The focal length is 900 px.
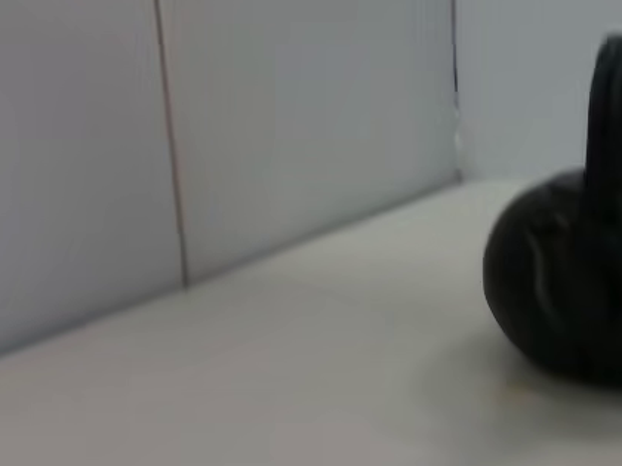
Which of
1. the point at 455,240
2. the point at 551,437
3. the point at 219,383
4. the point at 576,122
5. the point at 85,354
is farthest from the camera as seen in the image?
the point at 576,122

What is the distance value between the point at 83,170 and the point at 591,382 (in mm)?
315

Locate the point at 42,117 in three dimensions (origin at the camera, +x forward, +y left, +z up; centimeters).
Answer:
(52.1, 15.7, 6.8)

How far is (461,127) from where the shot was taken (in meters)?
0.919

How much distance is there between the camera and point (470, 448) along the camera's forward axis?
0.365 m

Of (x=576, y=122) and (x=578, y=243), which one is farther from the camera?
(x=576, y=122)

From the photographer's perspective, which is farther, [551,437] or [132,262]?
[132,262]

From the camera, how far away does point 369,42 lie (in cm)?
77.9

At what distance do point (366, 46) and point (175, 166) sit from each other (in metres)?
0.248

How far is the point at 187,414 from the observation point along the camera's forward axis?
0.416 m

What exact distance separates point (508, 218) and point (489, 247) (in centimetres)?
1.7

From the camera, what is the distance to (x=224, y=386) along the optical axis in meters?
0.447

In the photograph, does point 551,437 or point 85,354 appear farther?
point 85,354

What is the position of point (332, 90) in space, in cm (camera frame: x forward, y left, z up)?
(74.4, -1.8, 11.8)

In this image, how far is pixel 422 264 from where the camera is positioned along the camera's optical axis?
25.19 inches

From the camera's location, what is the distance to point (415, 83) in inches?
33.25

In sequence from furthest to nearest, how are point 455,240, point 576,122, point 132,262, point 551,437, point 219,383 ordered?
1. point 576,122
2. point 455,240
3. point 132,262
4. point 219,383
5. point 551,437

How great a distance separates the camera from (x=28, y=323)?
0.527 meters

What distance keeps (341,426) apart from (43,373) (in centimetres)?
18.3

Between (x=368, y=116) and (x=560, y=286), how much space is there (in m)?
0.448

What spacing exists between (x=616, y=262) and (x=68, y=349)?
30.6 centimetres

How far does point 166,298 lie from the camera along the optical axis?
606mm

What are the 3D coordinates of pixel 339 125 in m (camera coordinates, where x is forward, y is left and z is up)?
(0.755, -0.024, 0.091)
